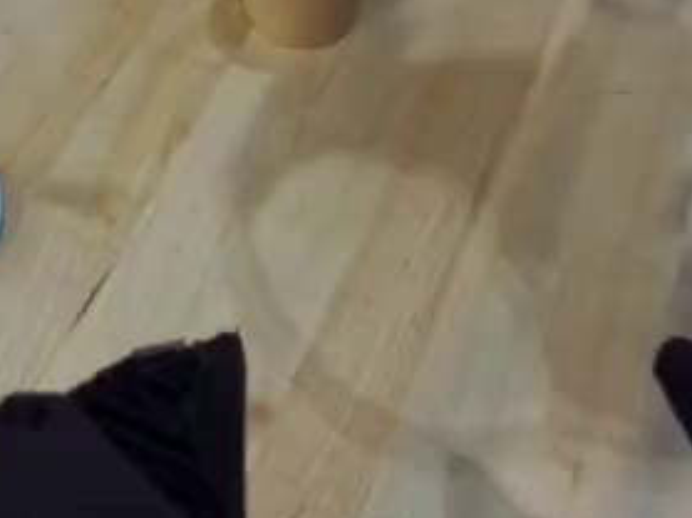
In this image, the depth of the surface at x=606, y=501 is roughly 37 cm.
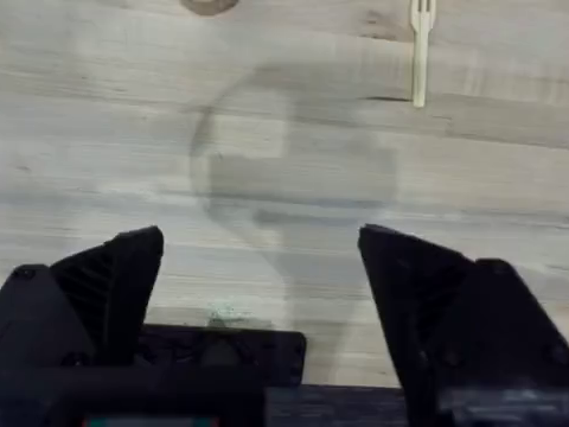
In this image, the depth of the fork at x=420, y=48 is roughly 45 cm.
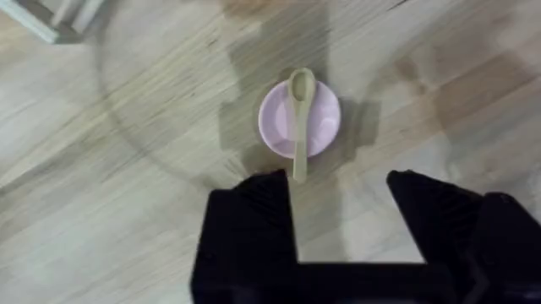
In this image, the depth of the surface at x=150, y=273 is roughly 35 cm.
